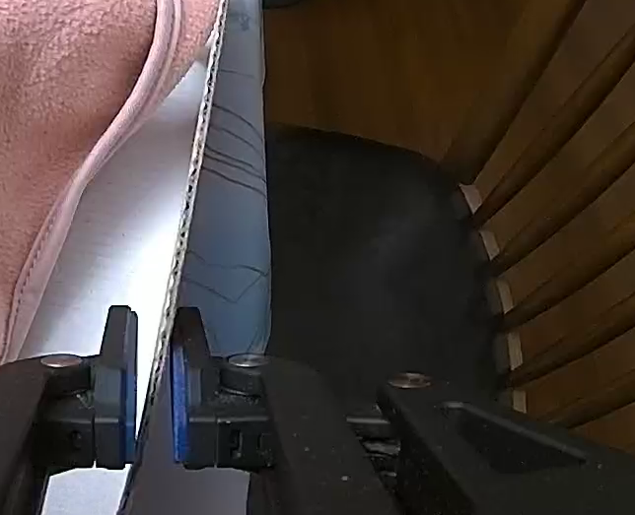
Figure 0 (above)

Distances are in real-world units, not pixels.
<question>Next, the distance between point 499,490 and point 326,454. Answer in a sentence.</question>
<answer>A straight line from point 499,490 to point 326,454 would be 0.019 m long.</answer>
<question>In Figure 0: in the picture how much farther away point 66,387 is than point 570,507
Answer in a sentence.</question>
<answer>Point 66,387 is more remote from the camera than point 570,507 by 0.035 m.</answer>
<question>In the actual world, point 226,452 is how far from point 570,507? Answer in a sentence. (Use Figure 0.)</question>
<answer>In the real scene, point 226,452 and point 570,507 are separated by 0.053 m, point to point.</answer>
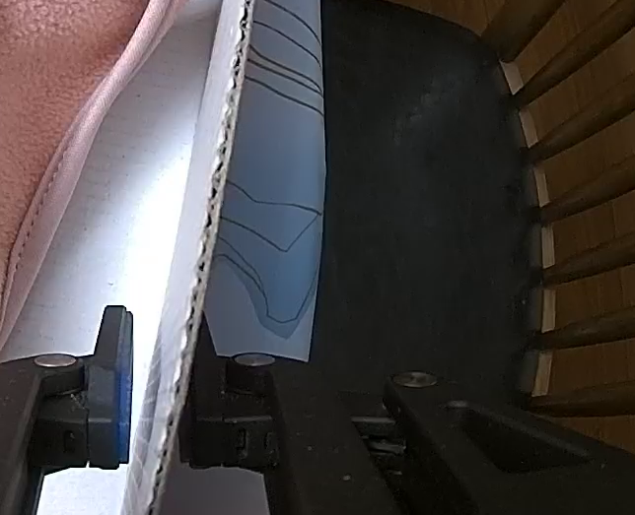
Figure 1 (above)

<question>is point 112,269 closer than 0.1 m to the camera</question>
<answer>Nope.</answer>
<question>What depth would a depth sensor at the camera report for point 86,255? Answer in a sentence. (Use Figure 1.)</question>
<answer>Seen from the camera, point 86,255 lies at a depth of 0.196 m.</answer>
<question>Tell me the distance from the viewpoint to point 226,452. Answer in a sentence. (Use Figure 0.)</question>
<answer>The range from the camera to point 226,452 is 0.101 m.</answer>
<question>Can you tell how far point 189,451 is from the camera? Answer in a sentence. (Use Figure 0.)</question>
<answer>Measured from the camera, point 189,451 is 0.101 m away.</answer>
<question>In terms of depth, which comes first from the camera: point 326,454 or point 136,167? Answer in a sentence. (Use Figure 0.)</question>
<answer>Of point 326,454 and point 136,167, the shallower in depth is point 326,454.</answer>
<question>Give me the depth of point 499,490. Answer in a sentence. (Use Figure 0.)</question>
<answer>In camera coordinates, point 499,490 has a depth of 0.068 m.</answer>
